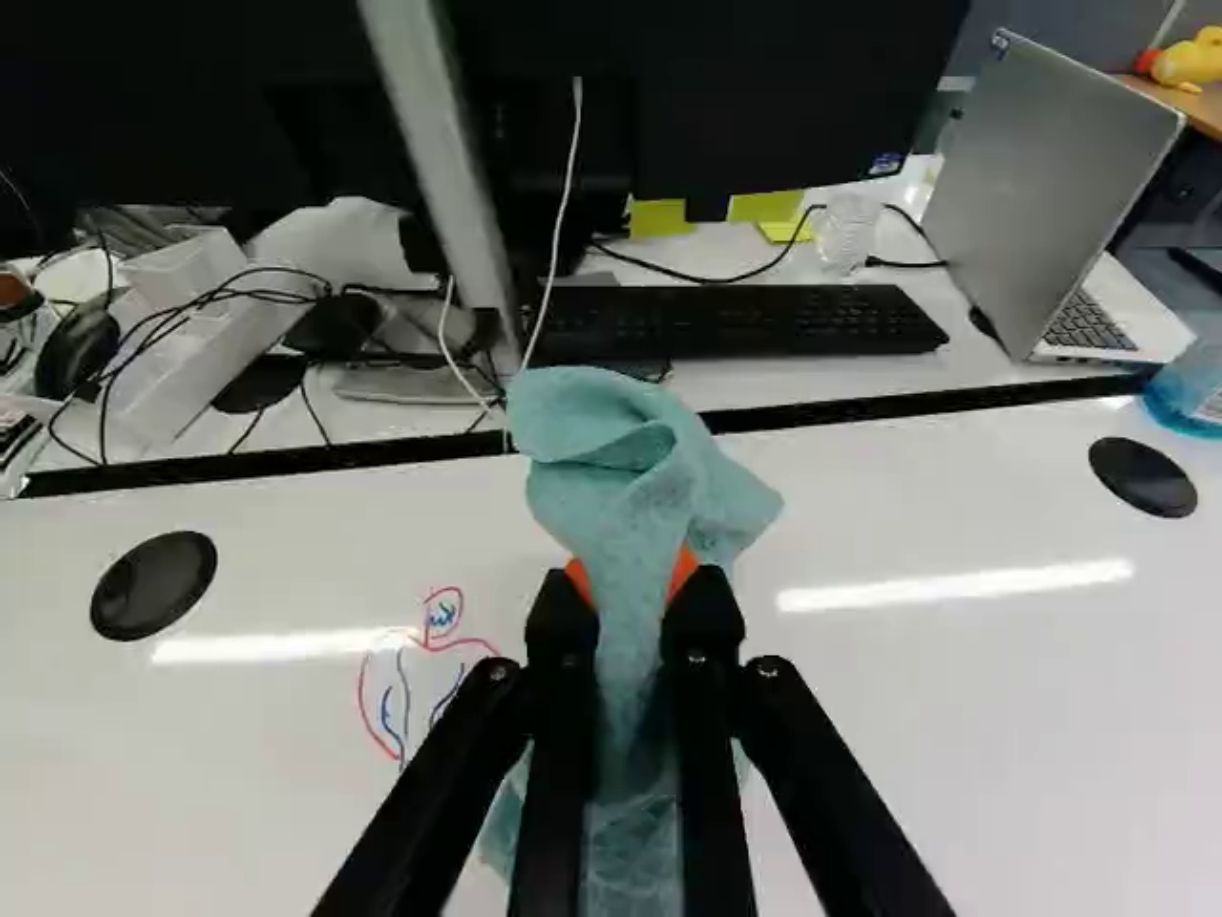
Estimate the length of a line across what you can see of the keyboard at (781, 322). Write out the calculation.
Physical size ≈ 41.3 cm
Opposite edges: (544, 326), (932, 321)
Size in the image = sqrt((932 - 544)^2 + (326 - 321)^2) = 388 px
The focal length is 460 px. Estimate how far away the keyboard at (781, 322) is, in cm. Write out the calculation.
Depth = focal length * physical size / size in the image = 460 * 41.3 / 388 = 49.0 cm
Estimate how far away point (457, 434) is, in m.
0.425
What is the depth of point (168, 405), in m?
0.404
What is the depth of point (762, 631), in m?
0.317
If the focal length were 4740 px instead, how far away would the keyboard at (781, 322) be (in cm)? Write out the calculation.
Depth = focal length * physical size / size in the image = 4740 * 41.3 / 388 = 504.5 cm
